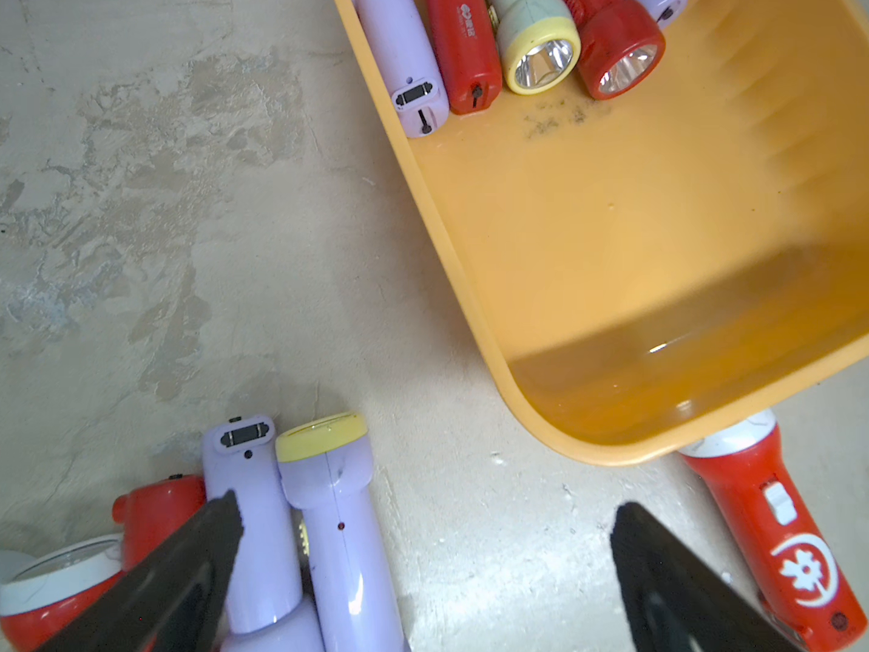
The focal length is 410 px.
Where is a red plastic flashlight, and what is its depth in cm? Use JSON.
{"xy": [470, 12], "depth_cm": 24.1}
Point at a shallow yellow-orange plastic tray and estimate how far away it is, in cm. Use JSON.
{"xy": [692, 240], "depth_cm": 25.4}
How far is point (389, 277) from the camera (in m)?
0.25
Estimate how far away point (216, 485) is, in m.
0.19
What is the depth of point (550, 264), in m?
0.25
